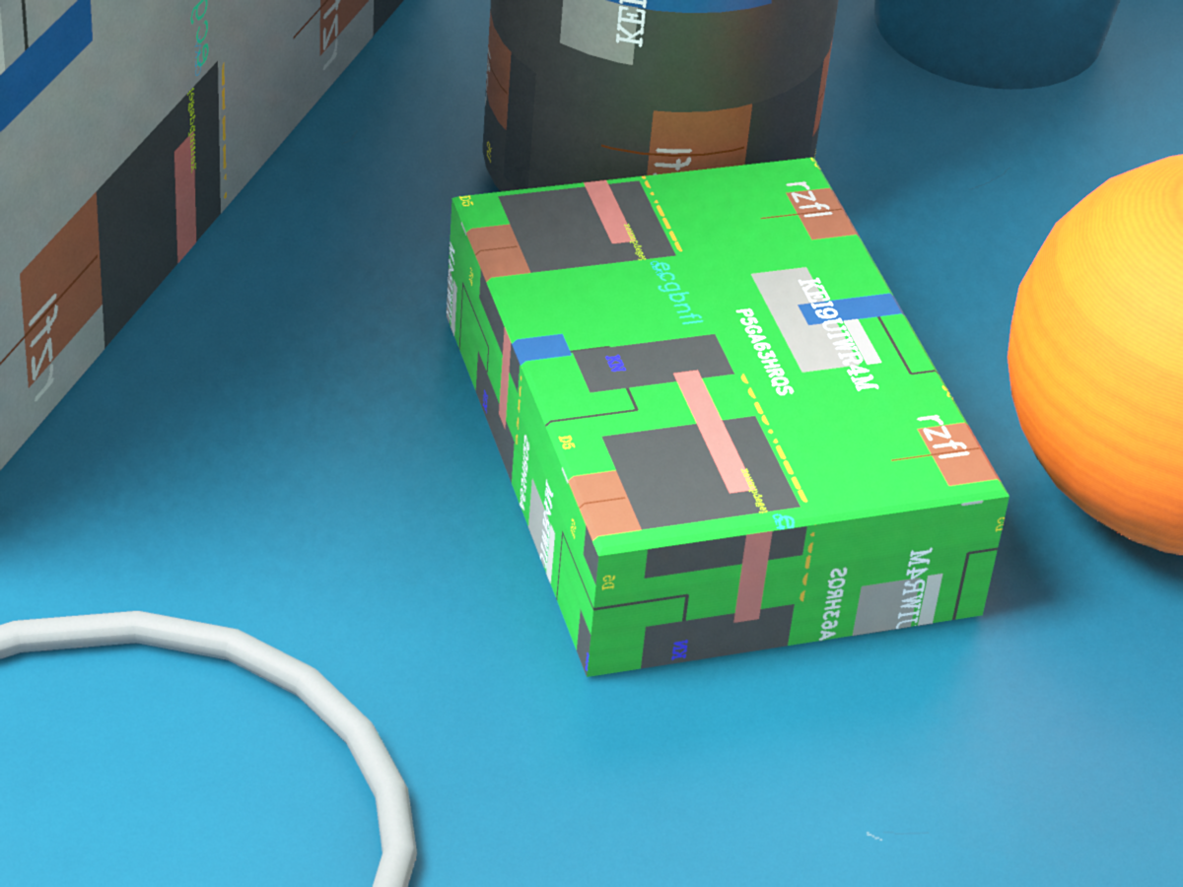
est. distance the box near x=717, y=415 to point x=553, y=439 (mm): 27
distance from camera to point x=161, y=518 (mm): 455
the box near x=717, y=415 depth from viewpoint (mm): 442
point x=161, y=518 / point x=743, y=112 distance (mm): 124
